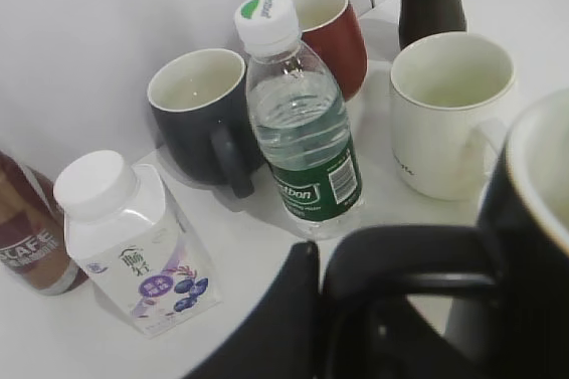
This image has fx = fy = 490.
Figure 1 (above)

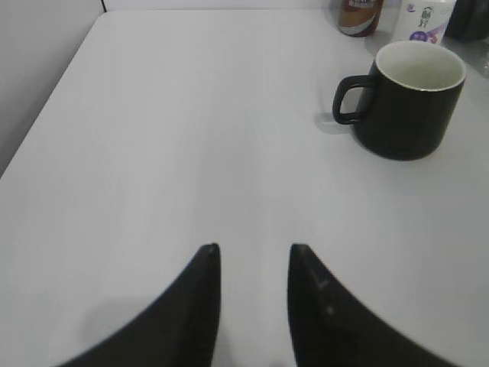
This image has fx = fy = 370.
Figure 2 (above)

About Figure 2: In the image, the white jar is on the right.
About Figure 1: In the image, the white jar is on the left.
